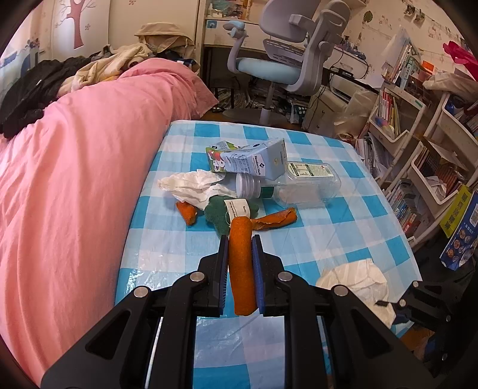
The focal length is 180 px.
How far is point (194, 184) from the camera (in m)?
0.260
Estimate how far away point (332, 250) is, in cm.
23.4
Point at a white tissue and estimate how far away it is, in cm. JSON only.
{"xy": [194, 188], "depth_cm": 25.6}
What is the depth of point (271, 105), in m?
1.444
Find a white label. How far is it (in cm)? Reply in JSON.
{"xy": [238, 207], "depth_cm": 23.6}
